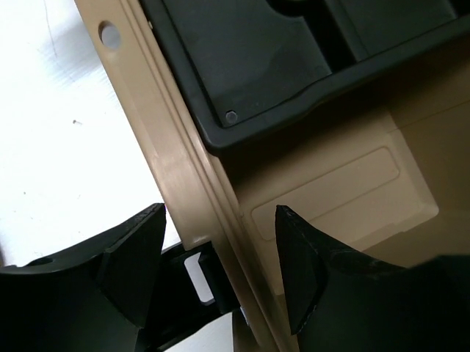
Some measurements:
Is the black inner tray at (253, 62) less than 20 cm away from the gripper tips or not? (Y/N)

Y.

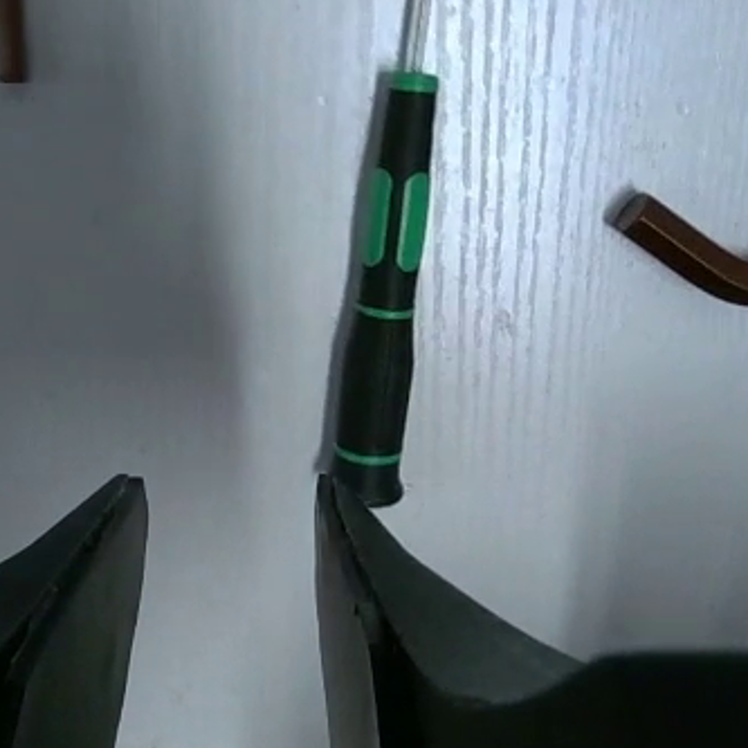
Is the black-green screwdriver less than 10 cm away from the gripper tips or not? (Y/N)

Y.

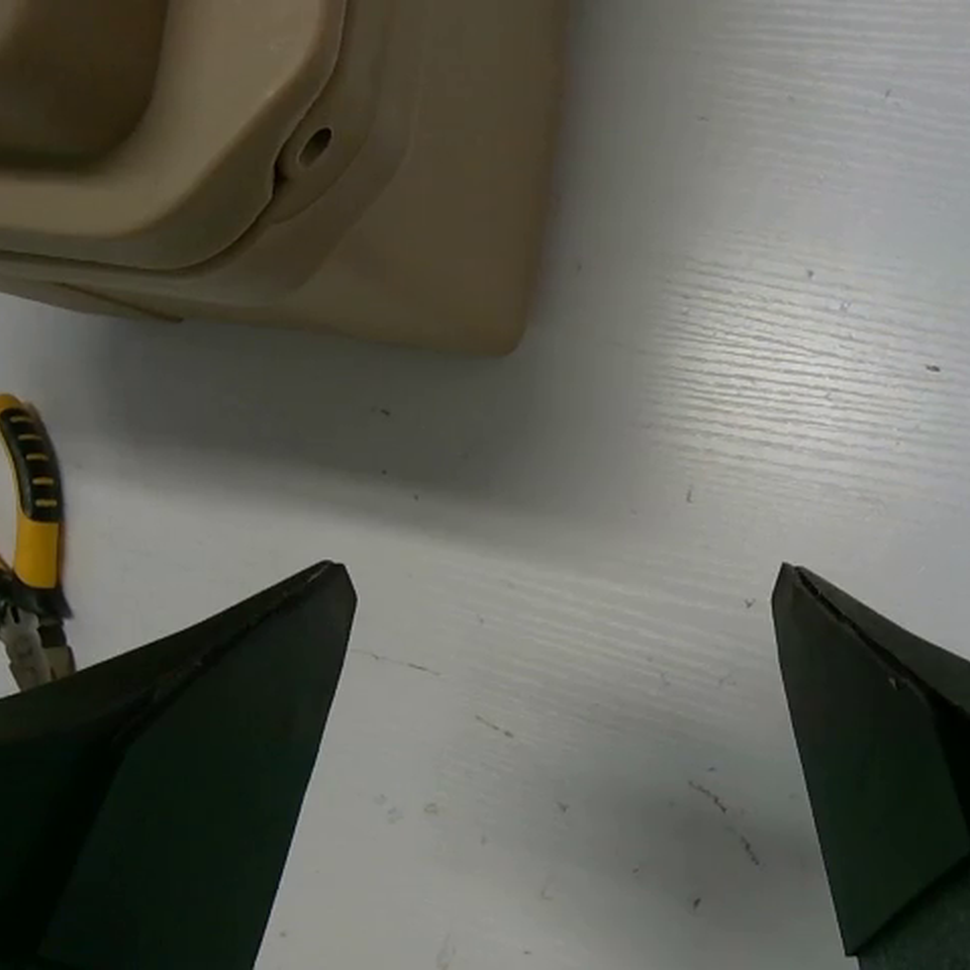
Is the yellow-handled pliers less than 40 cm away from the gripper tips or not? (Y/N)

Y.

